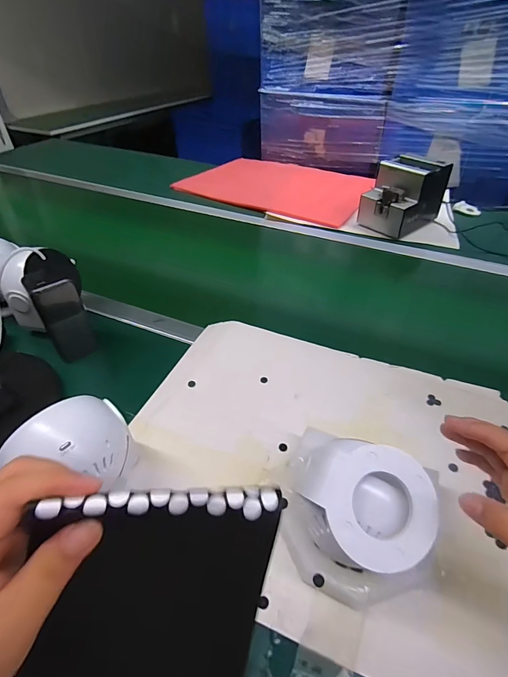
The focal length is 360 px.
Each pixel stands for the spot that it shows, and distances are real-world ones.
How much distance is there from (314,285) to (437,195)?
0.476 meters

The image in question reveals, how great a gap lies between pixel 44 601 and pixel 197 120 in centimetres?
250.4

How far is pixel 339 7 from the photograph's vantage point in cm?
92.4

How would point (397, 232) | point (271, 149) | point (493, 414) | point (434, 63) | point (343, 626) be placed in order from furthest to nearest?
point (271, 149) > point (434, 63) > point (397, 232) > point (493, 414) > point (343, 626)

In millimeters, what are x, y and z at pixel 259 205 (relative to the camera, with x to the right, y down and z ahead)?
(19, -392, 1032)

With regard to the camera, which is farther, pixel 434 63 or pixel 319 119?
pixel 319 119

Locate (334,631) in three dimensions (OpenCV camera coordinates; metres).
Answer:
(0.067, 0.242, 0.311)

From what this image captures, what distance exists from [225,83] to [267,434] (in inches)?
89.82

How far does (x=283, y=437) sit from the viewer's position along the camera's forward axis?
45.2cm

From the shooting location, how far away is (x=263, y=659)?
0.308m

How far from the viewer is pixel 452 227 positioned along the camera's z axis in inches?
34.17

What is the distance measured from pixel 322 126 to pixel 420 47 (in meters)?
0.327

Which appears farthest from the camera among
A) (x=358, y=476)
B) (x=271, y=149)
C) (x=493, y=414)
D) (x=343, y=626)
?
(x=271, y=149)

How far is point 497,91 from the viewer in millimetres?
896

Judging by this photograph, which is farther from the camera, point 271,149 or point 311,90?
point 271,149

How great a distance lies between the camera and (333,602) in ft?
1.044

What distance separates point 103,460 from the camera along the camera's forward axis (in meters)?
0.344

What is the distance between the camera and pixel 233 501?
0.196 m

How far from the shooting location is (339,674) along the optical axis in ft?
0.976

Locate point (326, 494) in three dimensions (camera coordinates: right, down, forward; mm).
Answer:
(57, 120, 284)

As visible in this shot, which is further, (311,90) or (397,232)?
(311,90)

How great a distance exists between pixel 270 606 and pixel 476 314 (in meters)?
1.204

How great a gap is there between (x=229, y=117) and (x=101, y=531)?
2.400 meters
